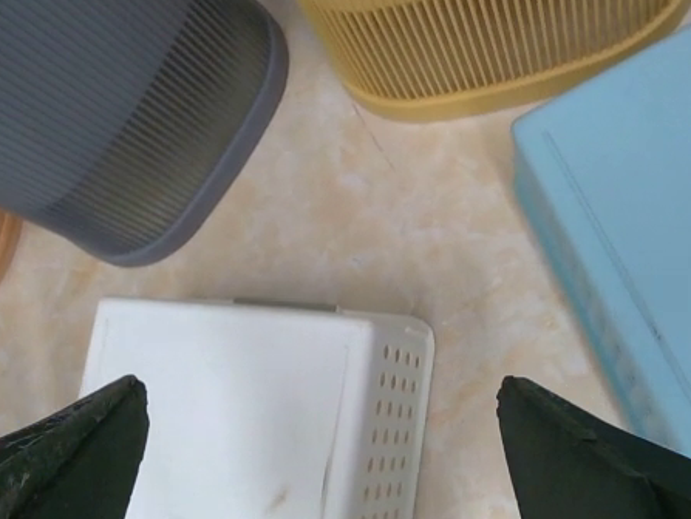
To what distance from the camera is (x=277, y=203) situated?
447 millimetres

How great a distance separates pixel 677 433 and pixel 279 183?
0.308 meters

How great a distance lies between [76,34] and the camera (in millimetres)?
338

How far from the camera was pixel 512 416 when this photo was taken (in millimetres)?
137

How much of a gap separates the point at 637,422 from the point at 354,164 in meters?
0.243

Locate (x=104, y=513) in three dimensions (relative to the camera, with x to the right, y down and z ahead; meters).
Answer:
(-0.048, 0.050, 0.115)

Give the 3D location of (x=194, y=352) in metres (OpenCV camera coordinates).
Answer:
(-0.086, 0.053, 0.341)

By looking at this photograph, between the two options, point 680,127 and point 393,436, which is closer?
point 680,127

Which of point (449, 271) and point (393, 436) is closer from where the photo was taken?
point (393, 436)

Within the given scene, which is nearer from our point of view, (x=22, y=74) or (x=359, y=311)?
(x=22, y=74)

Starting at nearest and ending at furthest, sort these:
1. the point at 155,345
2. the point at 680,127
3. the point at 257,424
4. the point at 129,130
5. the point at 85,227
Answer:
the point at 680,127 → the point at 257,424 → the point at 155,345 → the point at 129,130 → the point at 85,227

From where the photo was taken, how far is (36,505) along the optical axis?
8.8 cm

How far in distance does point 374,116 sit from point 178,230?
6.62 inches

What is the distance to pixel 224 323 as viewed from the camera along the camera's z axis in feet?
1.110

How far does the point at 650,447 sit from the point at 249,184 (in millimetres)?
395

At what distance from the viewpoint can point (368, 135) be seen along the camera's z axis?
43.3 cm

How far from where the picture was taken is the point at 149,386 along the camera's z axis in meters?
0.347

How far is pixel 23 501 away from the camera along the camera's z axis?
0.279 ft

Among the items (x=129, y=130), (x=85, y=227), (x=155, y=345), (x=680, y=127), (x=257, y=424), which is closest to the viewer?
(x=680, y=127)

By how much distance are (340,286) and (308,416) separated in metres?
0.124

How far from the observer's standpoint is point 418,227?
39.9 centimetres

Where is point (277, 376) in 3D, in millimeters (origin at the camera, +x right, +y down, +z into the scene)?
(-36, 62, 316)

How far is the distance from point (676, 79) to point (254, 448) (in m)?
0.268
